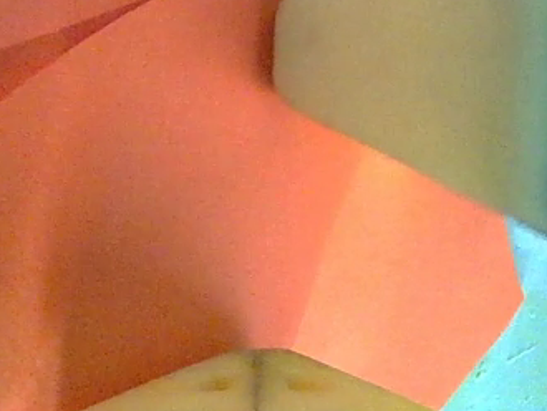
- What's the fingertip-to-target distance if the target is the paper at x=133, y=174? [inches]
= 1.4
